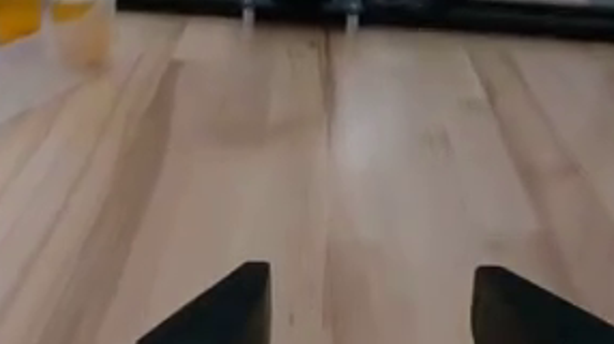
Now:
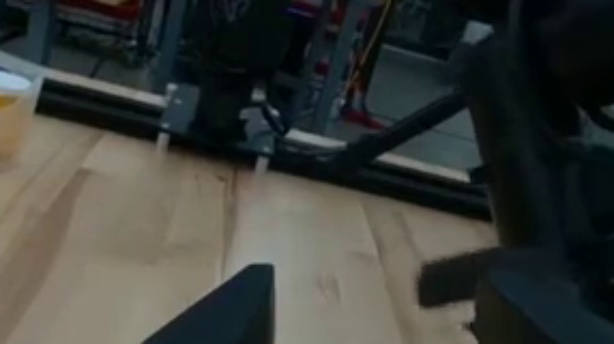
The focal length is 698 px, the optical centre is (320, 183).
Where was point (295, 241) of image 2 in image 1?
[398, 100]
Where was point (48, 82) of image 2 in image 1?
out of view
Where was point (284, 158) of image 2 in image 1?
[374, 12]
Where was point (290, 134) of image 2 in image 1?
out of view
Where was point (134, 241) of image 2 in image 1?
[236, 127]
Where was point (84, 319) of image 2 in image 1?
[202, 213]
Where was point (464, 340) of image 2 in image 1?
[591, 178]
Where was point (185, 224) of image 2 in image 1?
[284, 101]
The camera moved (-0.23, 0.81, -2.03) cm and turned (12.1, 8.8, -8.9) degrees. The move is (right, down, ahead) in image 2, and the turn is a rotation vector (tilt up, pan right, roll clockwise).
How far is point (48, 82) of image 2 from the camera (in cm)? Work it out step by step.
In image 1: out of view, so can't triangulate
Estimated depth: about 79.2 cm
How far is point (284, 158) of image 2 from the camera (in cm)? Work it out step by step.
In image 1: (374, 12)
Lens distortion: small
With the camera's turn undone = (374, 12) rotated by (-12.1, -8.8, 8.9) degrees = (280, 164)
Shift in y = 164 - 158 = 6 px, too small to triangulate
Estimated depth: about 78.6 cm
